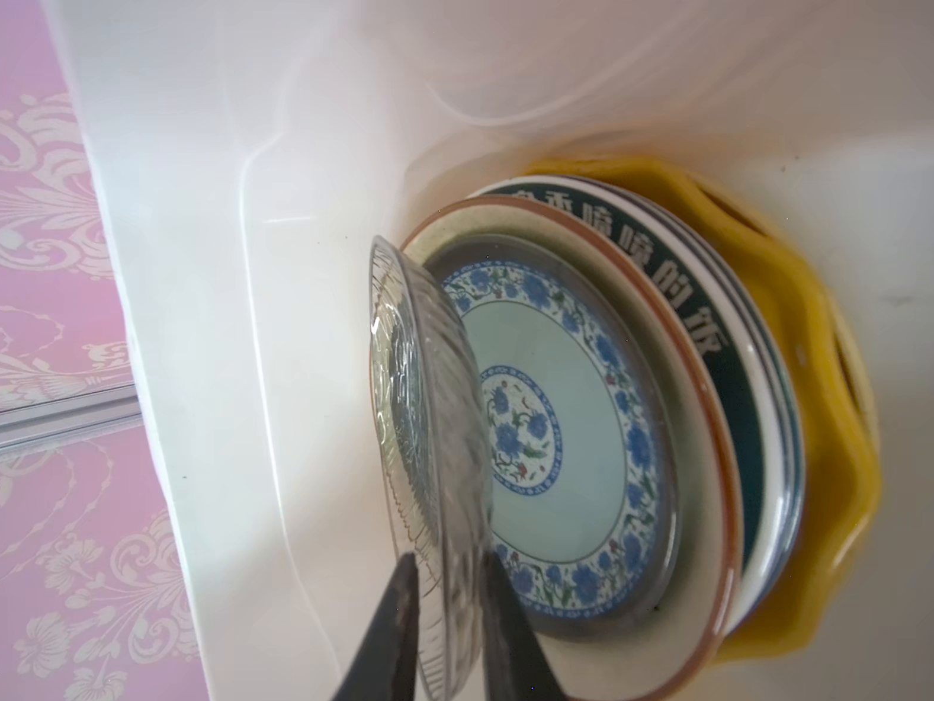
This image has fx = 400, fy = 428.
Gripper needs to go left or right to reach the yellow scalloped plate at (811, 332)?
right

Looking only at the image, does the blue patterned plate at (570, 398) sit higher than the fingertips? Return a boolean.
true

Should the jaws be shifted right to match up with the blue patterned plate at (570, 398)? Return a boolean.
true

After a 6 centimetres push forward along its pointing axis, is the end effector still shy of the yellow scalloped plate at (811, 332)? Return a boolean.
false

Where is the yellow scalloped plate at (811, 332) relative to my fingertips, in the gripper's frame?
9.6 centimetres right, 4.4 centimetres up, 3.2 centimetres forward

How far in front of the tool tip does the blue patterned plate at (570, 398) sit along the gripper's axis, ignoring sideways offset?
6.3 centimetres

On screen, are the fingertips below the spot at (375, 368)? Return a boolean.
true

